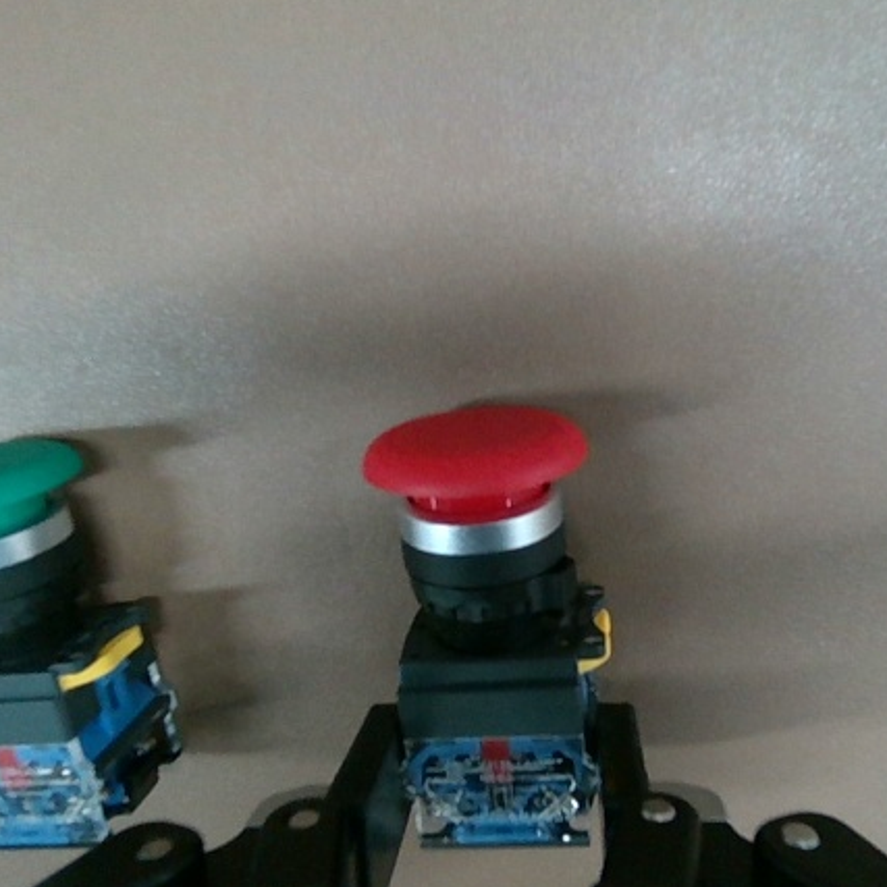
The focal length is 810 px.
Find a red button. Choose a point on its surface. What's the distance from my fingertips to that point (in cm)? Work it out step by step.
Where the fingertips would meet: pixel (500, 746), depth ≈ 16.4 cm
Red button: pixel (480, 462), depth ≈ 13.5 cm
Forward = object depth - fingertip depth = 13.5 - 16.4 = -2.9 cm
Right of the fingertips ≈ -0.1 cm
Down from the fingertips ≈ -5.8 cm
Straight-line distance = √(forward² + right² + down²) = √((-2.9)² + (-0.1)² + (-5.8)²) = 6.5 cm
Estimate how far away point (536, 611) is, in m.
0.146
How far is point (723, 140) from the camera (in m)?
0.140
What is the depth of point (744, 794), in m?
0.173
